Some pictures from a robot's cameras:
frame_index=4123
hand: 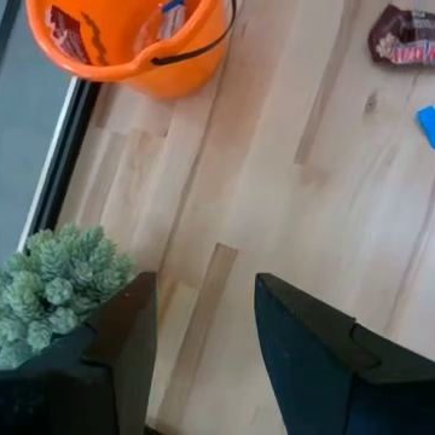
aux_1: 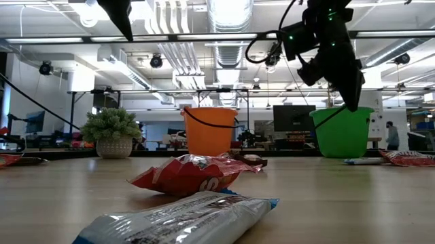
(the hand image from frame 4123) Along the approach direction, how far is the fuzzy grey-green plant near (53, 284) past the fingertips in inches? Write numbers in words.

Six inches

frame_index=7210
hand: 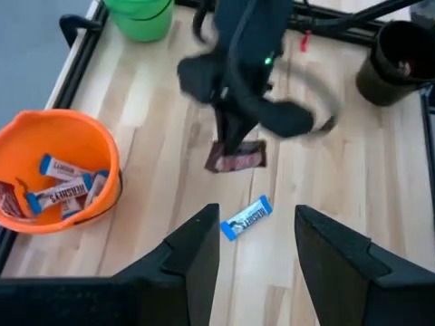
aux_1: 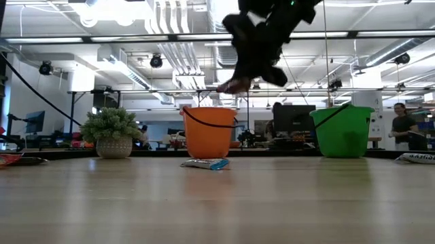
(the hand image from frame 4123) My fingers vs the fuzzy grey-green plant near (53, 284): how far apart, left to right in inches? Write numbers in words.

Left by four inches

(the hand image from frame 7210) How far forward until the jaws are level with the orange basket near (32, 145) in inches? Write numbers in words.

Twelve inches

